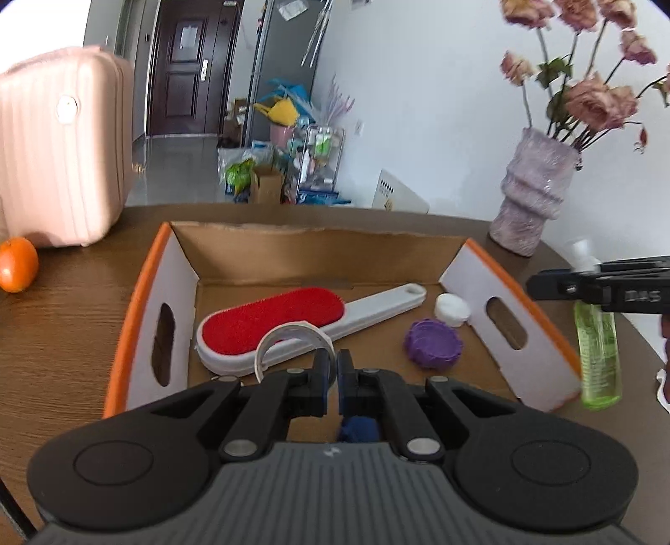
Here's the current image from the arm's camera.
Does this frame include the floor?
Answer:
yes
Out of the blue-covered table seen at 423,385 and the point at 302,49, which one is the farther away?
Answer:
not in frame
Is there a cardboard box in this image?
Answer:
yes
